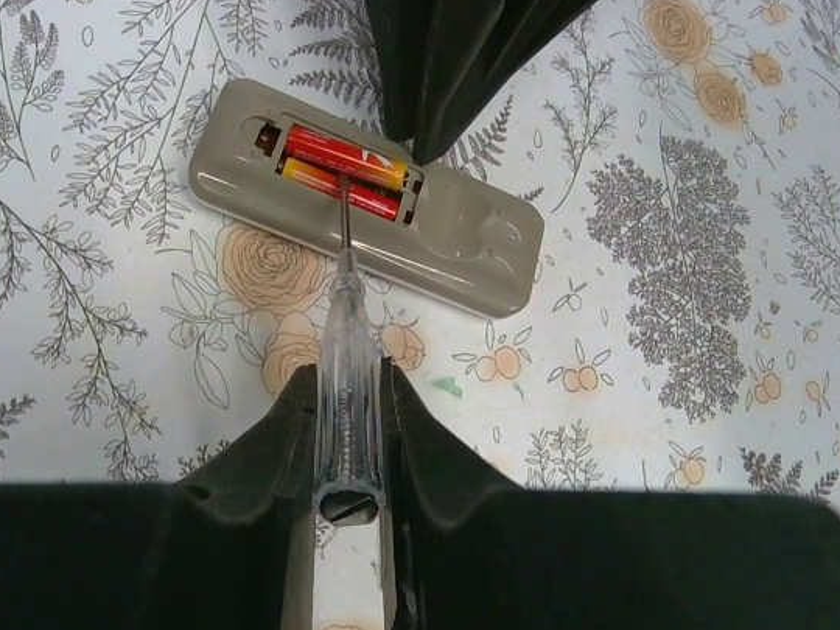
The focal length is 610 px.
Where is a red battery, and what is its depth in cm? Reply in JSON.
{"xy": [346, 157], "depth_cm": 21.2}
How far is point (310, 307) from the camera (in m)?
0.223
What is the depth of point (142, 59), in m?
0.225
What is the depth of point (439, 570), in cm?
5.2
